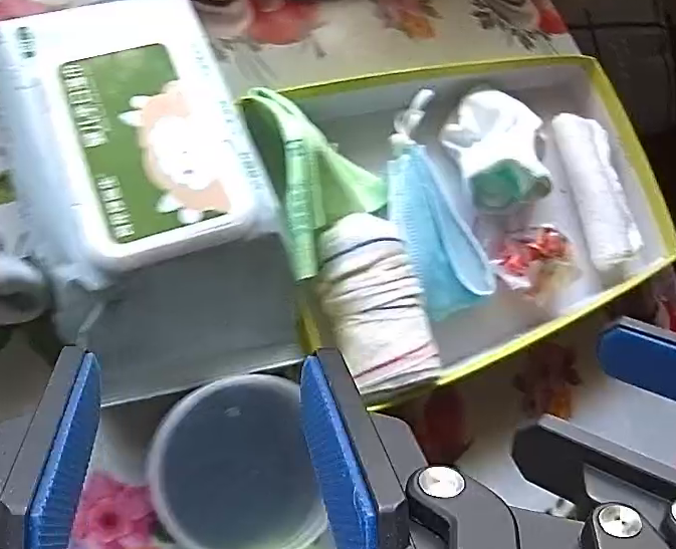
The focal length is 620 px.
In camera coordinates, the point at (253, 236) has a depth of 23.2 centimetres.
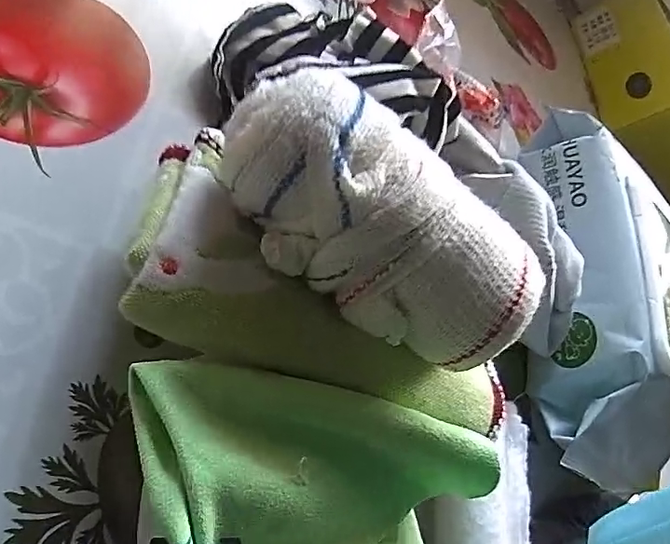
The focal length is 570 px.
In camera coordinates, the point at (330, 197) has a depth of 11.4 centimetres.
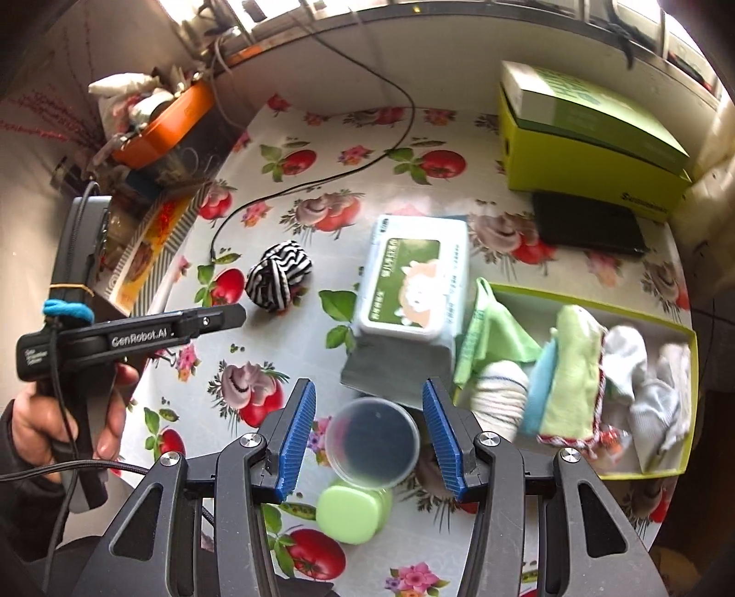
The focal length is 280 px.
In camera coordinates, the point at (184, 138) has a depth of 43.1 centimetres.
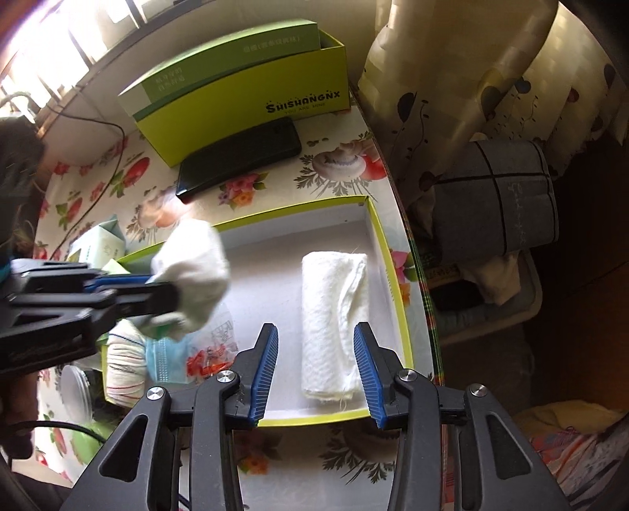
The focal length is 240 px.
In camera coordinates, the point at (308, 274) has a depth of 17.4 centimetres.
